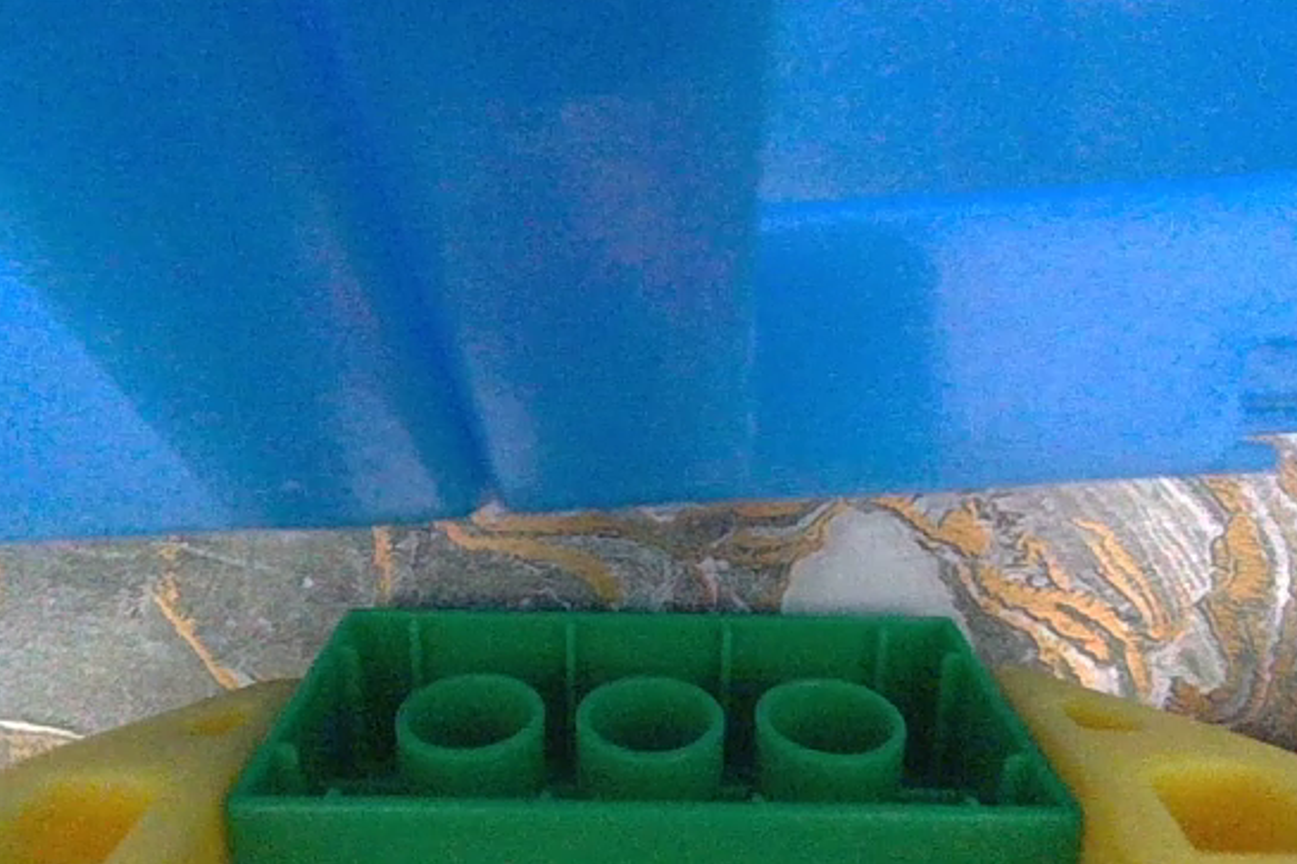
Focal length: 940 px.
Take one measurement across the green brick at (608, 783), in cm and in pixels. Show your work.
Actual span: about 6.4 cm
Opposite edges: (236, 783), (1062, 783)
Span in pixels = 1062 - 236 = 826 px
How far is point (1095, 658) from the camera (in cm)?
10.2
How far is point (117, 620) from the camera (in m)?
0.103
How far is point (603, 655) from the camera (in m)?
0.093
